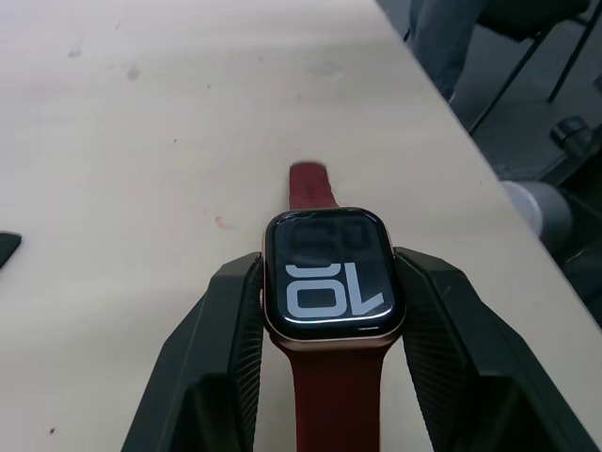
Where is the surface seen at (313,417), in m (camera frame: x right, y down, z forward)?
(0.004, 0.047, 0.089)

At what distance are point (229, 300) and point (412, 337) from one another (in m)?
0.042

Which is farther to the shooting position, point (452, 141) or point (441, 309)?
point (452, 141)

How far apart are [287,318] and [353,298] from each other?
0.054 feet

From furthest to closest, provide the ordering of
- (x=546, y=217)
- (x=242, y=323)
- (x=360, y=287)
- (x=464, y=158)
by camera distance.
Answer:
(x=546, y=217) → (x=464, y=158) → (x=360, y=287) → (x=242, y=323)

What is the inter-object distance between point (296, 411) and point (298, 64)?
0.849 feet

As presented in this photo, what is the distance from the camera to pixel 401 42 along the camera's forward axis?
0.316m

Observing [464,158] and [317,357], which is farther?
[464,158]

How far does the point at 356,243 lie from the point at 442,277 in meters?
0.028

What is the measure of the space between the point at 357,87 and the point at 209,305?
0.239 meters

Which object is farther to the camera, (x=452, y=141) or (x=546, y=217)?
(x=546, y=217)

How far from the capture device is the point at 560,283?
0.179 meters

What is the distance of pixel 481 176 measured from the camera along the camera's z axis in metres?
0.221

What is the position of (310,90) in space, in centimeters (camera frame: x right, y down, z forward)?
(1.0, -9.8, 26.3)

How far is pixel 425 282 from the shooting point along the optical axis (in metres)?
0.077

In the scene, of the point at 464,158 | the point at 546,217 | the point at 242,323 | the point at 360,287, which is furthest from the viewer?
the point at 546,217

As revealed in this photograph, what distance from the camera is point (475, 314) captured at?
0.066 meters

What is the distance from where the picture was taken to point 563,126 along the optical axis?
47.6cm

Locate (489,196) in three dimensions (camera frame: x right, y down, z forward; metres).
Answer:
(0.112, -0.018, 0.212)

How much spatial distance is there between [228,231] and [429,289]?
0.126 metres

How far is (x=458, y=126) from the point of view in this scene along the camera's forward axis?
0.250 m

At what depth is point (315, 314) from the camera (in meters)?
0.086

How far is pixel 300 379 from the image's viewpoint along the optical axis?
3.45 inches
